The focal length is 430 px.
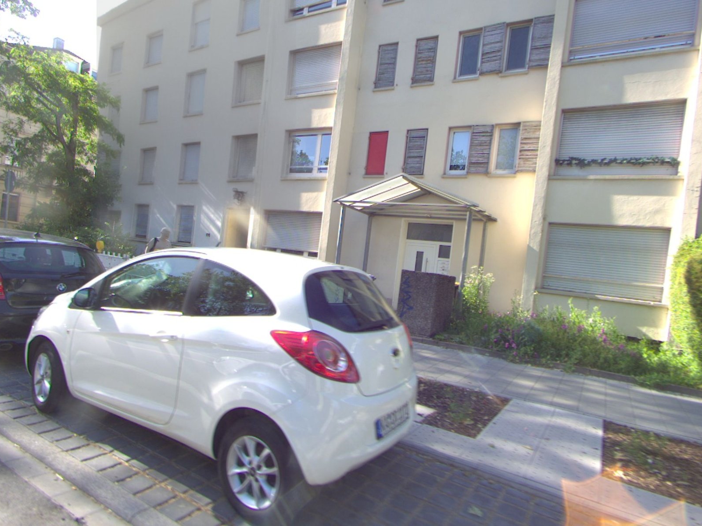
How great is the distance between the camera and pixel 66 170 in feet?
65.9

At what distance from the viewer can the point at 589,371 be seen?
7314 mm

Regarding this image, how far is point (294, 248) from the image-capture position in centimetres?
1536

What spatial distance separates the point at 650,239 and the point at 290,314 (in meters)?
10.6

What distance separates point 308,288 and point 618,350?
7099 millimetres

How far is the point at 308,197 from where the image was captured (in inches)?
591

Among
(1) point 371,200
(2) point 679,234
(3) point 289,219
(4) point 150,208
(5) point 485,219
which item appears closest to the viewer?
(2) point 679,234

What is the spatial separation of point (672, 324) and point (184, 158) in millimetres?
18791

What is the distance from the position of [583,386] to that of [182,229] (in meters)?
17.6

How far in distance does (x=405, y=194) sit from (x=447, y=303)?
177 inches

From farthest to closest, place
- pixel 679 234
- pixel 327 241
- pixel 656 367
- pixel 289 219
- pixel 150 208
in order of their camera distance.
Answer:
pixel 150 208, pixel 289 219, pixel 327 241, pixel 679 234, pixel 656 367

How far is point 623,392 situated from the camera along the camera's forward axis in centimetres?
640

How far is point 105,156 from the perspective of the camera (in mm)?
22127

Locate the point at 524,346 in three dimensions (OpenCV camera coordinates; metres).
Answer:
(3.20, 1.49, 7.95)

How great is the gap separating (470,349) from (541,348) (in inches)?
50.0

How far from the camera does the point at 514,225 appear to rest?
1216cm

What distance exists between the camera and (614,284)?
411 inches

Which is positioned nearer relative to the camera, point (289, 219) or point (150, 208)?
point (289, 219)

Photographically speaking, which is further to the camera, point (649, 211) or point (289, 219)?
point (289, 219)

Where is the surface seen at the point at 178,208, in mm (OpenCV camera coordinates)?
(-7852, -2393, 19734)

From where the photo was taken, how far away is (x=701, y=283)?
6.58 metres

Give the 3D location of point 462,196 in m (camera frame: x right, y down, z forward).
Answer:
(3.32, -1.91, 12.98)

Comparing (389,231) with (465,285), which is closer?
(465,285)
